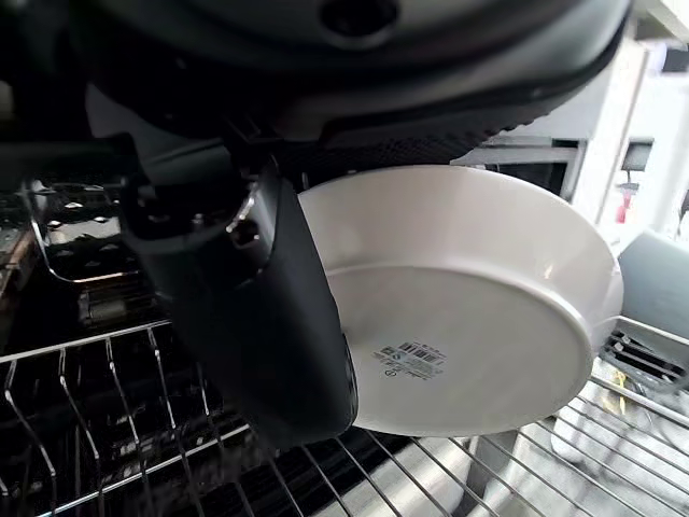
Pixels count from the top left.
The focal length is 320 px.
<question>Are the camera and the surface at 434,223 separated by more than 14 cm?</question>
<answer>no</answer>
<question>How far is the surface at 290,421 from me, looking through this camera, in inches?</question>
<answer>3</answer>
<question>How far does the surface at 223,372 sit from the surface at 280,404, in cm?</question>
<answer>2</answer>
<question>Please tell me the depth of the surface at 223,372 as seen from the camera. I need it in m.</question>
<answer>0.07</answer>
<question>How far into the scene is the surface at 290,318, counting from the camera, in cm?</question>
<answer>7</answer>
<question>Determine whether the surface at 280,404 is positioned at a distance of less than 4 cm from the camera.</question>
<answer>no</answer>
